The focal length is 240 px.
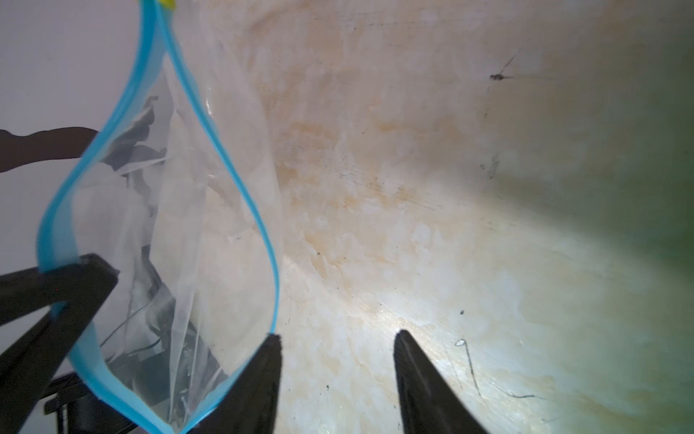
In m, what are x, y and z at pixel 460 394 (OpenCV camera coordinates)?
(0.090, 0.129, 0.178)

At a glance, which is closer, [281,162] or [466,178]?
[466,178]

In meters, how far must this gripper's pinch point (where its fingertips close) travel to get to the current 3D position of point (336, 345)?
0.167

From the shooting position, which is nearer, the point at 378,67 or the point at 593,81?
the point at 593,81

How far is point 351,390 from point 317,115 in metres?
0.260

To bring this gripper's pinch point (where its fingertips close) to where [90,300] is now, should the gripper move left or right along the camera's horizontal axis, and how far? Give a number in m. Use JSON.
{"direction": "left", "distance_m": 0.103}

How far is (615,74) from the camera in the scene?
0.451 feet

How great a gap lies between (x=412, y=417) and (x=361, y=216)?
0.161 metres

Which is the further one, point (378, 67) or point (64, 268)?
point (378, 67)

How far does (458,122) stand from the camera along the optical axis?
184mm

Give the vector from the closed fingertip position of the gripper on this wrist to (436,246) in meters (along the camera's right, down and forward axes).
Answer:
(0.078, -0.020, 0.096)

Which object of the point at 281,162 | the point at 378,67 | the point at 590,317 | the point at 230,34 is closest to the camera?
the point at 590,317

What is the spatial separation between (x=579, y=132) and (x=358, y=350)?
0.226 m

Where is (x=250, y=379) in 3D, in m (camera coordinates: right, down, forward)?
(-0.025, 0.047, 0.070)

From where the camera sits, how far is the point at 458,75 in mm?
184

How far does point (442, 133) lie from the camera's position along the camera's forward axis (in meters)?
0.190

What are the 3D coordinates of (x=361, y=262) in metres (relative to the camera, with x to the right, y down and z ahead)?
(0.023, 0.049, 0.228)

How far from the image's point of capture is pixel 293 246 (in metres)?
0.279

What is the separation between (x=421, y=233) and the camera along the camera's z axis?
0.197m

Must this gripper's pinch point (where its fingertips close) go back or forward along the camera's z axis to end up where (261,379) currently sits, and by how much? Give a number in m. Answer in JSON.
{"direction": "back", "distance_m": 0.023}

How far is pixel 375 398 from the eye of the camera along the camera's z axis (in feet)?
0.709

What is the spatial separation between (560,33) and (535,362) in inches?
7.65

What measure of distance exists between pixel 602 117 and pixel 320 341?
0.273 m

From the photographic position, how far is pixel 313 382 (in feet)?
0.842

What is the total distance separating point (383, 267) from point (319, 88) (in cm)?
18.6

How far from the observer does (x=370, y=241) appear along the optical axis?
223 mm

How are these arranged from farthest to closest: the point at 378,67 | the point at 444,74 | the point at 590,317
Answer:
1. the point at 378,67
2. the point at 444,74
3. the point at 590,317
